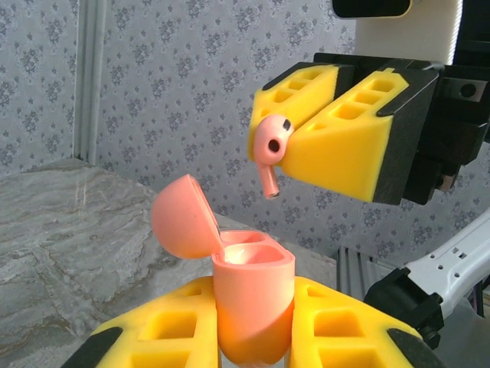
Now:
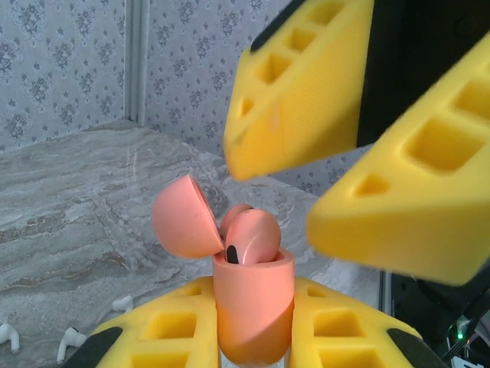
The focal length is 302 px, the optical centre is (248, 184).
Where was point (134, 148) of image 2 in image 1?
[83, 190]
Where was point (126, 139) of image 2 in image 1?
[75, 180]
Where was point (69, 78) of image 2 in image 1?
[10, 117]
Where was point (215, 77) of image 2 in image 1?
[171, 118]
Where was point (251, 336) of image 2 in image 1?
moved
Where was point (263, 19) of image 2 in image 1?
[219, 65]
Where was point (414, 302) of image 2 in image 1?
hidden
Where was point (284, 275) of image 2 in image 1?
moved
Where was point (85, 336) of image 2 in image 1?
out of view
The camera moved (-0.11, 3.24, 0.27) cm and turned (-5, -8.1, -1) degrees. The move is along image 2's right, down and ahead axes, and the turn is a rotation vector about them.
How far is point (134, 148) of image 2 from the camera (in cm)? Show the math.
In image 1: (83, 190)
Lens distortion: small
With the camera's turn undone = (83, 190) rotated by (5, 8.1, 1) degrees = (135, 162)
Parallax in y = 162 - 148 = 14 px
Pixels from centre = 162 - 184 = -22 px
Depth = (focal length * move down - pixels from centre * move ahead) / parallax = (302 * 3.24 - (-22) * 0.27) / 14 = (978.48 - (-5.94)) / 14 = 984.42 / 14 = 70.3 cm
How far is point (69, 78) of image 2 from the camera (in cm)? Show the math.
In image 1: (10, 117)
Lens distortion: small
With the camera's turn undone = (10, 117) rotated by (5, 8.1, 1) degrees = (70, 93)
Parallax in y = 93 - 78 = 15 px
Pixels from centre = 93 - 184 = -91 px
Depth = (focal length * move down - pixels from centre * move ahead) / parallax = (302 * 3.24 - (-91) * 0.27) / 15 = (978.48 - (-24.57)) / 15 = 1003.05 / 15 = 66.9 cm
